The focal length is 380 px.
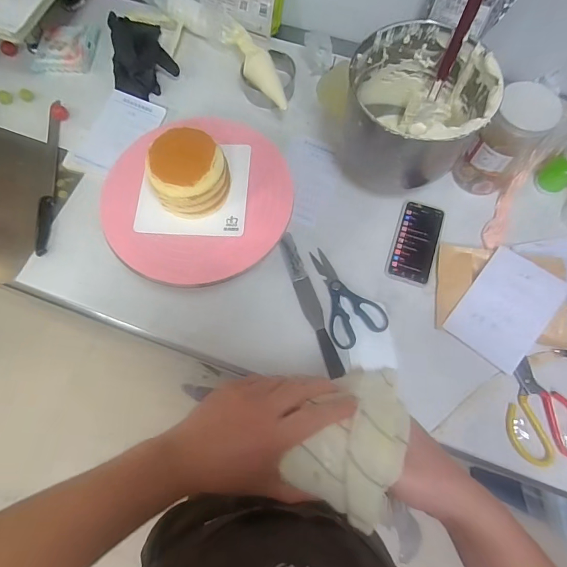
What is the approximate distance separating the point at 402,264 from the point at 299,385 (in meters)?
0.406

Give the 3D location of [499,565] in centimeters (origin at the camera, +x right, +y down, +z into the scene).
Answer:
(17.5, 22.9, 30.8)

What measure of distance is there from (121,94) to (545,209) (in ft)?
2.923

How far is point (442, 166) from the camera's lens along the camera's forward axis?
0.642 meters

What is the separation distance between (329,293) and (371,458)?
0.372 meters

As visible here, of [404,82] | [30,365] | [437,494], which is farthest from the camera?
[30,365]

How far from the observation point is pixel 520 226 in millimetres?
757

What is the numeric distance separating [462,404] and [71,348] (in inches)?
59.00

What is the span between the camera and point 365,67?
64.8 centimetres

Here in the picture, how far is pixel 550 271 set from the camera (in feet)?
2.189

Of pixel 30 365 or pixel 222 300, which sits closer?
pixel 222 300

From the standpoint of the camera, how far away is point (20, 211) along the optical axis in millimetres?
726

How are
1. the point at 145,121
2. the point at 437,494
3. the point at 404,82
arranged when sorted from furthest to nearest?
the point at 145,121
the point at 404,82
the point at 437,494

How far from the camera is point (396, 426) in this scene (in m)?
0.333

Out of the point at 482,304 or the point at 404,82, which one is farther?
the point at 404,82

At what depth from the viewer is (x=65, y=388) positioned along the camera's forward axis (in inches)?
59.58

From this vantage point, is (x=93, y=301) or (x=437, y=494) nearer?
(x=437, y=494)

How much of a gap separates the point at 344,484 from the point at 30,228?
2.353 feet

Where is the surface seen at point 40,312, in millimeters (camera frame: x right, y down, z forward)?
(-1016, 120, 1589)

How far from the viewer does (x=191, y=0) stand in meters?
0.827

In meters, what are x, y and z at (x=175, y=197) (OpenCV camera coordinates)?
(-0.144, -0.114, 0.507)

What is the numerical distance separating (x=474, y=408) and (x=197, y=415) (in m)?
0.479

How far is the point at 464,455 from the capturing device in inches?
23.11
